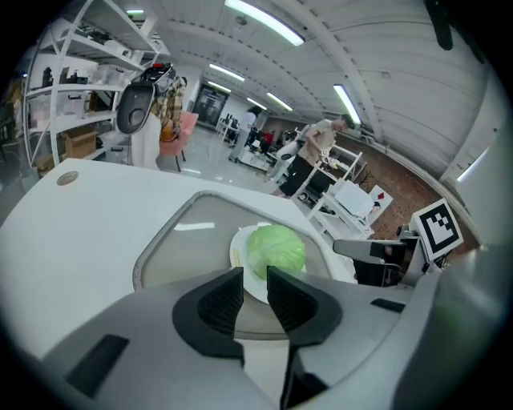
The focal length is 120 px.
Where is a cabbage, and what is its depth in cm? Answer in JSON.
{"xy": [273, 245], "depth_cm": 16.3}
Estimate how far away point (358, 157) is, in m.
2.378
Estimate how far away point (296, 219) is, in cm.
40.9
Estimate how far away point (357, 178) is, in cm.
281.1
